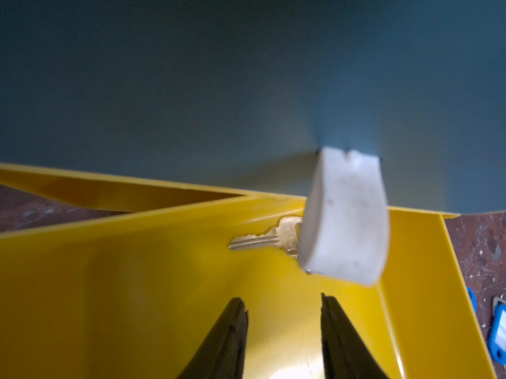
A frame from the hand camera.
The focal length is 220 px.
how far left or right do the fingers have to go to be in line with the silver key

Left: 0.1 centimetres.

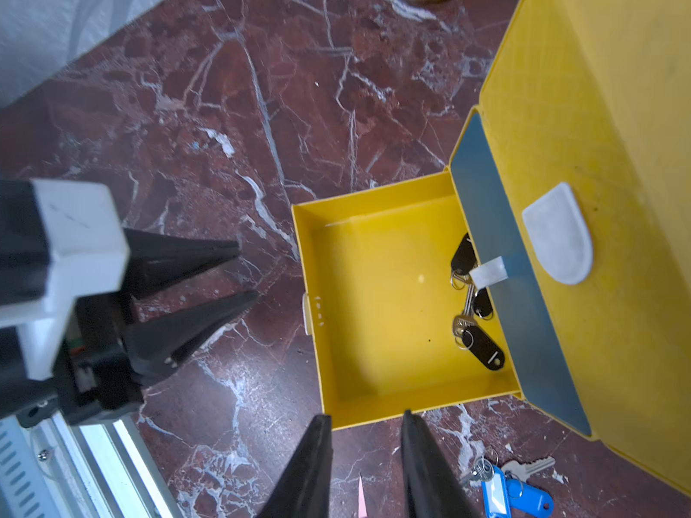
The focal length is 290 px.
how far left or right do the fingers have to go to be in line with the blue-tagged key

Right: 13.3 centimetres.

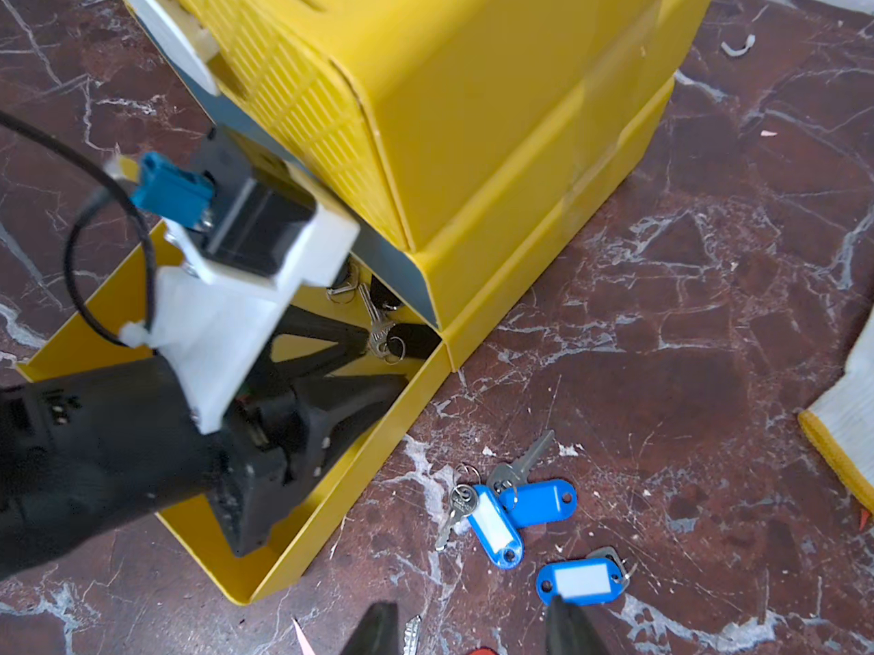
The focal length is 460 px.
how far left or right do the fingers have to go to be in line with the blue oblong plastic tag located at (487, 519)

Right: 0.8 centimetres.

